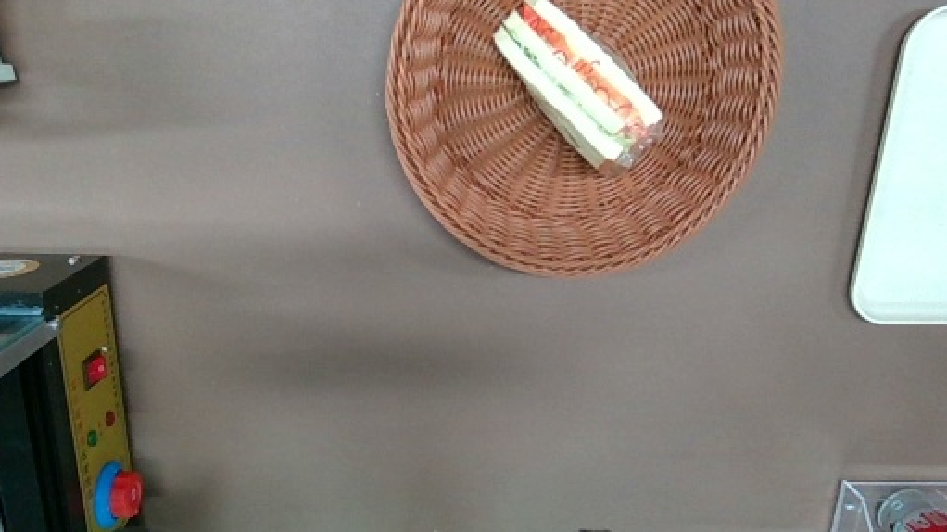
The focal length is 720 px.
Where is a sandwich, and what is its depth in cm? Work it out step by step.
Pixel: (579, 80)
Edge pixels: (545, 113), (606, 52)
Apparent span = √((606 - 545)² + (113 - 52)²) = 86 px
Real span ≈ 5.8 cm
Distance from the camera = focal length × real span / apparent span = 720 × 5.8 / 86 = 48.6 cm
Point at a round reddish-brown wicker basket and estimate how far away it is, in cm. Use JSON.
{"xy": [436, 136], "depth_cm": 57.8}
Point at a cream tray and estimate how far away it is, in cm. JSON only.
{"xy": [946, 171], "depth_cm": 60.4}
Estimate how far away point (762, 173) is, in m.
0.608
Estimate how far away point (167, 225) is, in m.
0.626
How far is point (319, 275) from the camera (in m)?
0.640
